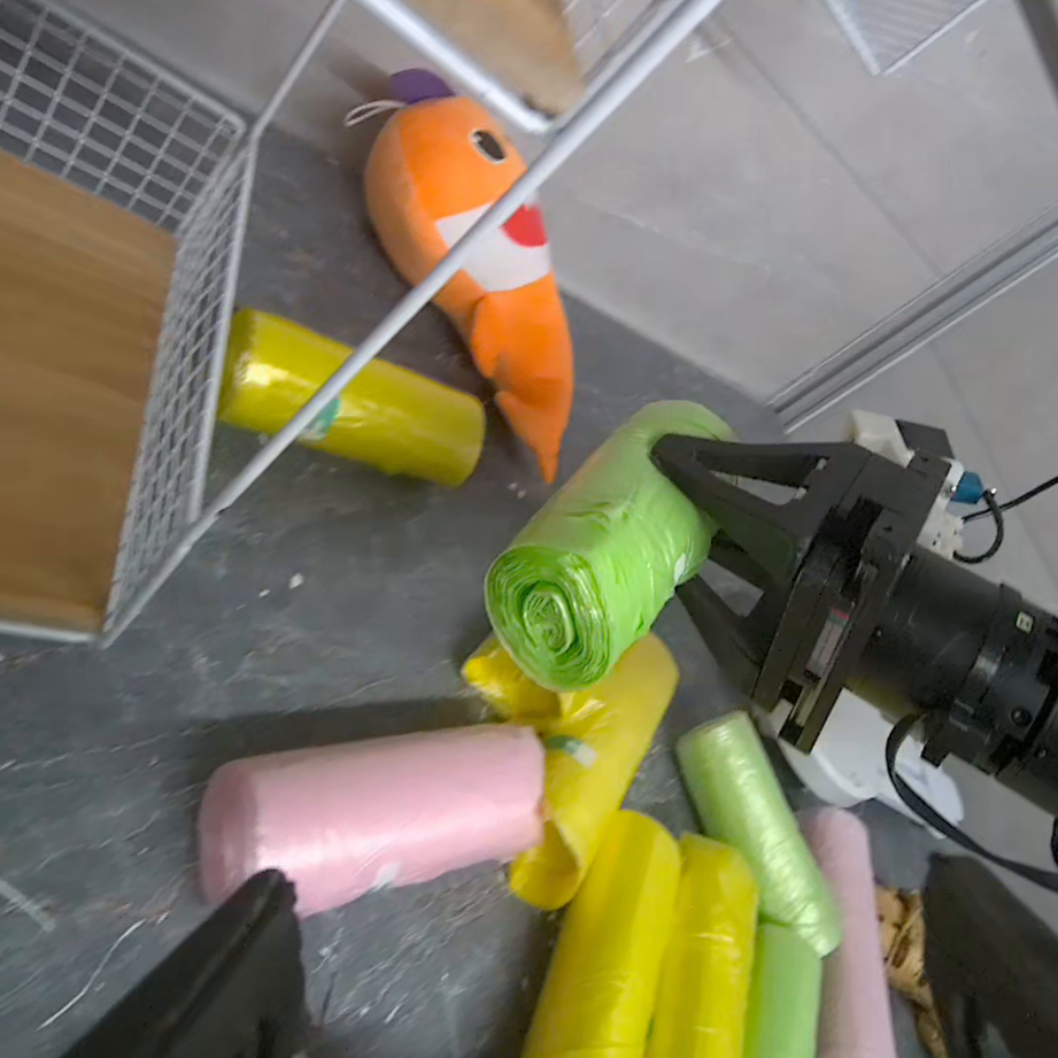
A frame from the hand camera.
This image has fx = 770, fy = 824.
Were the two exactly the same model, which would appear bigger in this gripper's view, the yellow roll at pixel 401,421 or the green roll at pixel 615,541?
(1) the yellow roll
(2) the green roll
2
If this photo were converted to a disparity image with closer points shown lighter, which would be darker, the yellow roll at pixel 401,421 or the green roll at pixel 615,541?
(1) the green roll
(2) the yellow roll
2
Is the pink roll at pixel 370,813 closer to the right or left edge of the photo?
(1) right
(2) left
2
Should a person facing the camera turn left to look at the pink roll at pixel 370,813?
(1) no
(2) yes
1
